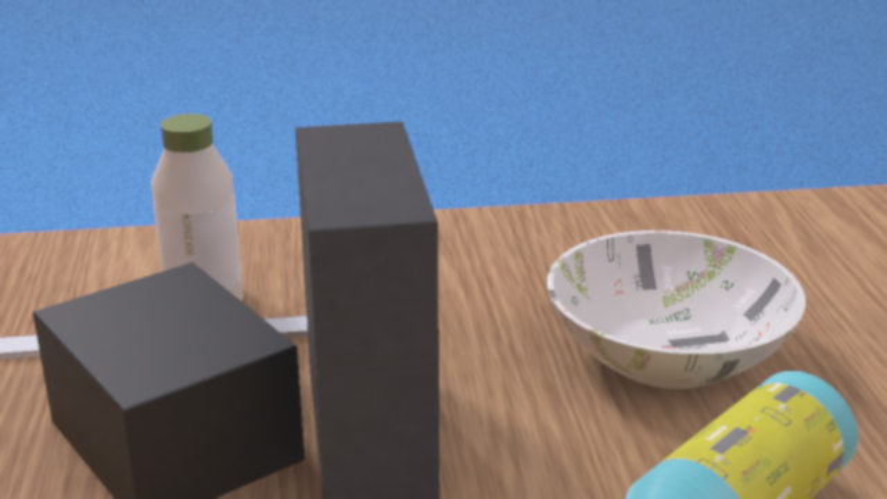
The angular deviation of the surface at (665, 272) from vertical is 39 degrees.
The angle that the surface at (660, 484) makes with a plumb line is 60 degrees.
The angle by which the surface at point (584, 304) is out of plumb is 42 degrees.
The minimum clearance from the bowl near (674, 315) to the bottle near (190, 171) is 19.5 centimeters.
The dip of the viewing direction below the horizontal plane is 27 degrees.
